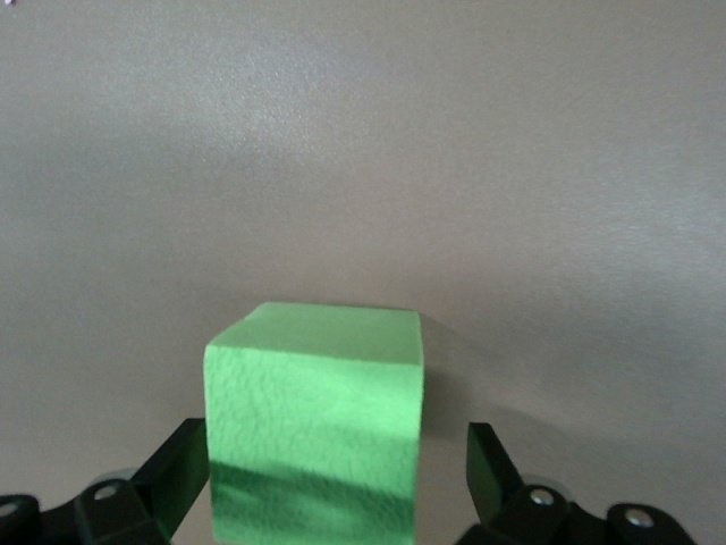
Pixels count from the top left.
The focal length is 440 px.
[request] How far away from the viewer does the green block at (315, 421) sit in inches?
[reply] 4.5 inches
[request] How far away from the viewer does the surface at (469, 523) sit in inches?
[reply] 7.1 inches
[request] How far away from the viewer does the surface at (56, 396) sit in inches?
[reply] 7.6 inches
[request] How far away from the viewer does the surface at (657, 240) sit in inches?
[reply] 6.0 inches
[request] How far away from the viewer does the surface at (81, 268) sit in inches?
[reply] 7.2 inches
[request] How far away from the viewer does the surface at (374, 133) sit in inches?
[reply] 6.3 inches
